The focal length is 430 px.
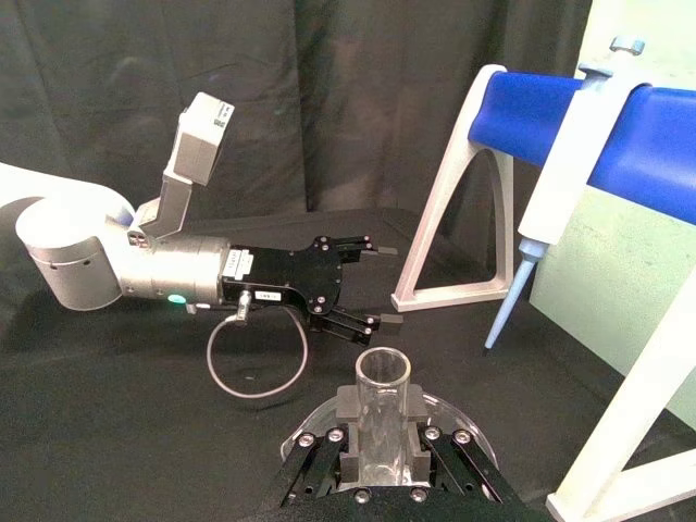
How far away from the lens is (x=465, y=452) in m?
0.13

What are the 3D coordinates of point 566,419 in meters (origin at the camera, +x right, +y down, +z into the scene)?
(0.197, 0.142, 0.382)

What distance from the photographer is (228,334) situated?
18.23 inches

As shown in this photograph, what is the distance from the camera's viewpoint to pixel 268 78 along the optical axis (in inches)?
26.49

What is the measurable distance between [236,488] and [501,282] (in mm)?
403

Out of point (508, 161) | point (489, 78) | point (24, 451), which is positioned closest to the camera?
point (24, 451)

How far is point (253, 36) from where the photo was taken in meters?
0.64

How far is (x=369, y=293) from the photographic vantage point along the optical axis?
557mm

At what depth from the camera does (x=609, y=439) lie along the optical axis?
261 mm

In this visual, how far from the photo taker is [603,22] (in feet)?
2.32

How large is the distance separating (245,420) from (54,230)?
20.9cm

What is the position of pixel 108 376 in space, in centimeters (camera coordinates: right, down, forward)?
(-22.5, 10.8, 39.9)

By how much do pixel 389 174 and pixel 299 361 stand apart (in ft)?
1.64

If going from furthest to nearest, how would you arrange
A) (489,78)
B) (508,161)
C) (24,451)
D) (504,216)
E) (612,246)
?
1. (612,246)
2. (504,216)
3. (508,161)
4. (489,78)
5. (24,451)

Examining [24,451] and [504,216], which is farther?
[504,216]

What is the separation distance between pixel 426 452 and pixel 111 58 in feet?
2.30

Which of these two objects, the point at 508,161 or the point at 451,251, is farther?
the point at 451,251

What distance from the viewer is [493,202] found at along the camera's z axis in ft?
2.89

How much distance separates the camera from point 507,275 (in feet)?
1.81

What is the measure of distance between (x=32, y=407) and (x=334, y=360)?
0.879 ft

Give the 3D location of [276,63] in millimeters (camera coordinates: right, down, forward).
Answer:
(-110, -310, 665)

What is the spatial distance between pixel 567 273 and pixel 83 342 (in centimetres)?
83.7

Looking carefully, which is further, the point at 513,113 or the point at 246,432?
the point at 513,113
